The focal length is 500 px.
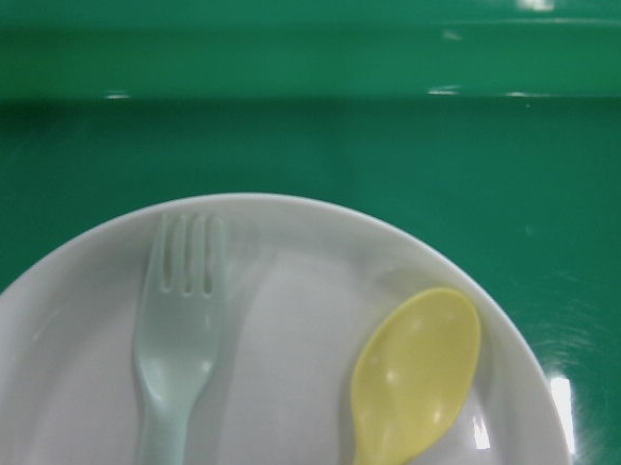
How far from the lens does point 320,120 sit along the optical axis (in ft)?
0.52

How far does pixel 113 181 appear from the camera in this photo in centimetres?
15.5

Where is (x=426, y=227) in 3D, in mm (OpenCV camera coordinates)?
(37, -2, 159)

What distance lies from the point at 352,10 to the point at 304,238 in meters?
0.06

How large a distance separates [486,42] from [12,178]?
0.15 metres

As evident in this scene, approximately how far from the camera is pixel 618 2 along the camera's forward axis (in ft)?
0.42

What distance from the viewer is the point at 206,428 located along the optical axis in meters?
0.15

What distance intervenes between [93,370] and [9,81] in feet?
0.29

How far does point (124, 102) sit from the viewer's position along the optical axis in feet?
0.51

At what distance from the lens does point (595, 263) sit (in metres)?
0.16

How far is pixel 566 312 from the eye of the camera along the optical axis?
16.1 cm

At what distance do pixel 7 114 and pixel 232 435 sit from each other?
0.12m

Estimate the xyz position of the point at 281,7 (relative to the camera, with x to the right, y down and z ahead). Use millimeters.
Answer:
(-7, -56, 126)

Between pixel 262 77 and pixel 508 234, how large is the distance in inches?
3.62

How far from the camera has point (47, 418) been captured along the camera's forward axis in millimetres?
149

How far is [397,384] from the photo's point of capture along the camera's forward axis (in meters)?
0.15

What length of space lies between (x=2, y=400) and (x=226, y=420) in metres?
0.07

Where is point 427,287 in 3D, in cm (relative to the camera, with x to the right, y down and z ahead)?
(3.6, 1.7, 15.1)
